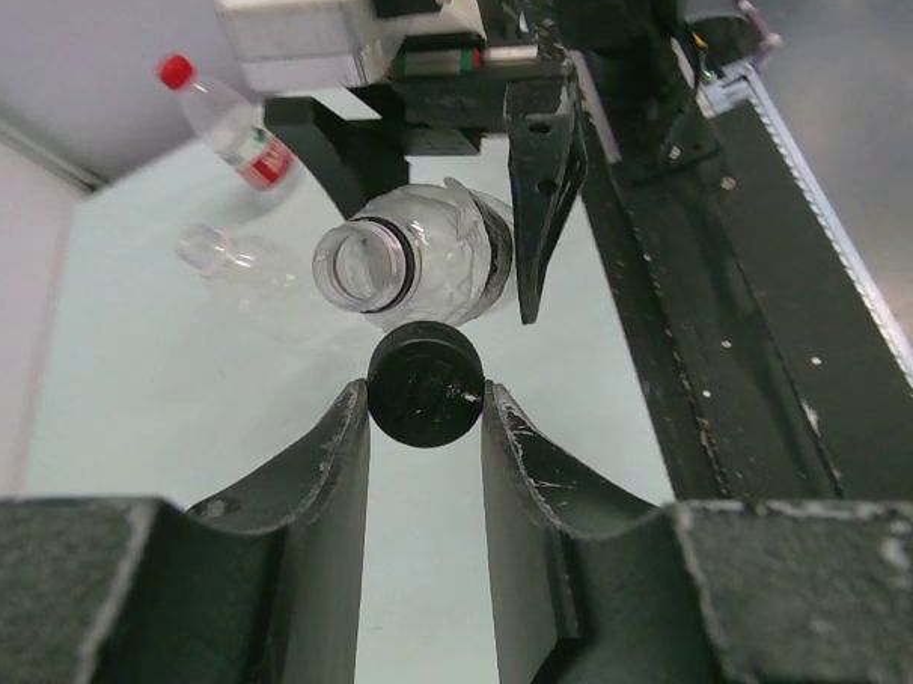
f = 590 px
Prompt: How far is the black bottle cap from the end of the gripper fingers?
Response: about 0.7 centimetres

